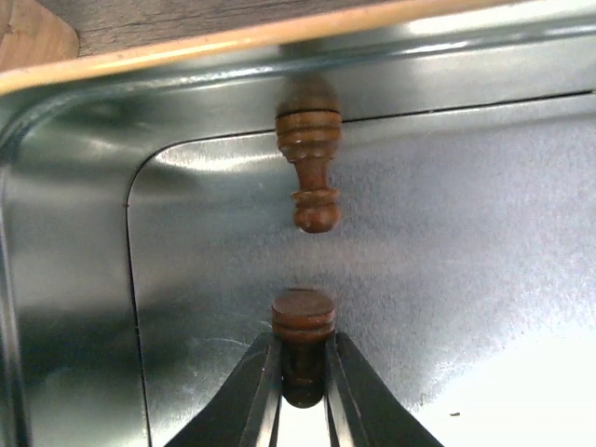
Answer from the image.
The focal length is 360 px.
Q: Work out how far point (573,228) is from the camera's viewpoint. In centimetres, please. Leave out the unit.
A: 9.3
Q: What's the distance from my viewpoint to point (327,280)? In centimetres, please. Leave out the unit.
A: 10.1
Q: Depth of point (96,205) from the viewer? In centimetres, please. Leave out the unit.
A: 8.9
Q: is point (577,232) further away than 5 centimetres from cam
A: yes
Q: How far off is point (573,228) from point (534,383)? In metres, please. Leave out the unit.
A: 0.042
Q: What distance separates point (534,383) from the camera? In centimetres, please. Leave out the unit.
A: 9.6
